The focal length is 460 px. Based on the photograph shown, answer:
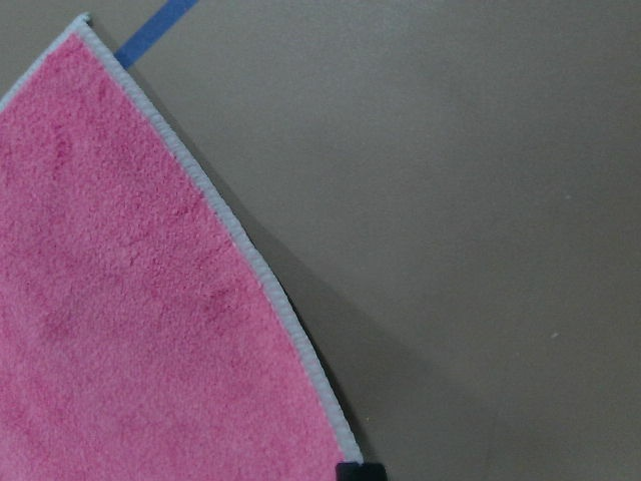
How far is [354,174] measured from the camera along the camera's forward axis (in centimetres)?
18.8

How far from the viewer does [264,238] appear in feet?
0.644

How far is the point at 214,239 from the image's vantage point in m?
0.198

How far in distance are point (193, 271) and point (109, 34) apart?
0.378 feet

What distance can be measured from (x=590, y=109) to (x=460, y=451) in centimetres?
13.7

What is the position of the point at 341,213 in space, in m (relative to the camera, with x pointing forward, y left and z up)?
(0.189, -0.009, 0.011)

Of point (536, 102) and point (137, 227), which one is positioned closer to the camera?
point (536, 102)

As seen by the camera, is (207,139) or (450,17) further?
(207,139)

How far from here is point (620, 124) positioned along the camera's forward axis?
0.166m

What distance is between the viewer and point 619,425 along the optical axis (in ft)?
0.550

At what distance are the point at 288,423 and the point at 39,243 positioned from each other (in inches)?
5.59

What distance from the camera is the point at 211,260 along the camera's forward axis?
19.9cm

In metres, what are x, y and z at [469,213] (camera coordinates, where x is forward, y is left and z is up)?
(0.178, -0.057, 0.010)

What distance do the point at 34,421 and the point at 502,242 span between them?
227 millimetres

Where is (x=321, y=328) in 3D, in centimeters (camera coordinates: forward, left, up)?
(19.2, -0.1, -3.6)

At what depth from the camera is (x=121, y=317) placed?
208 millimetres

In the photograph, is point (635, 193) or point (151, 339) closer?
point (635, 193)

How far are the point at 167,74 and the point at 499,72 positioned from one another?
0.454ft

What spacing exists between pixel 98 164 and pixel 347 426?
0.156m

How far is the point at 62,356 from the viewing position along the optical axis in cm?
21.6

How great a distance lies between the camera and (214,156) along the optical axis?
0.201 meters
